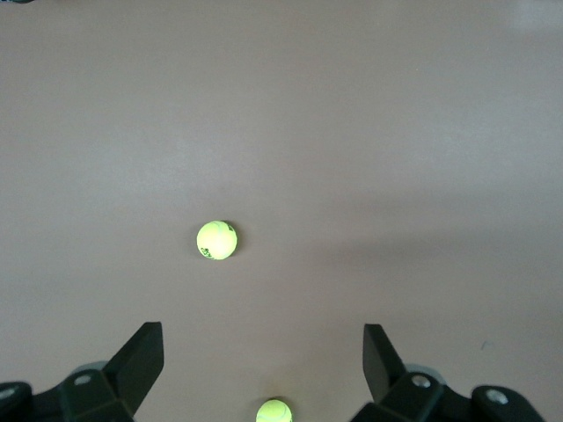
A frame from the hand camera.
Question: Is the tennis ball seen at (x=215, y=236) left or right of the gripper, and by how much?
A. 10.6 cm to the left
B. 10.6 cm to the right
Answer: A

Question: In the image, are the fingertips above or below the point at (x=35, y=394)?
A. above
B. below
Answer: A

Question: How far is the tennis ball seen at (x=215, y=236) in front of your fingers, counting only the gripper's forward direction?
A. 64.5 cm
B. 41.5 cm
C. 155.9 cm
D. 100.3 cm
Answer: B

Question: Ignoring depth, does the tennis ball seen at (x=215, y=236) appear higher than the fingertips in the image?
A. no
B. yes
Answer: B

